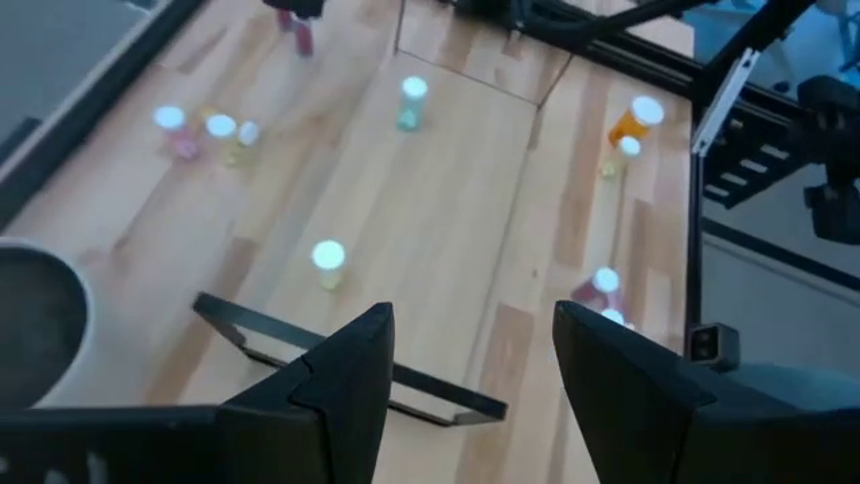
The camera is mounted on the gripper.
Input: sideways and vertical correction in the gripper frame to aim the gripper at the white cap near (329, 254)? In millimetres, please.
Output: Left: 98 millimetres, down: 75 millimetres
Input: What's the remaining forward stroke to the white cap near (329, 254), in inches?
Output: 9.5 inches
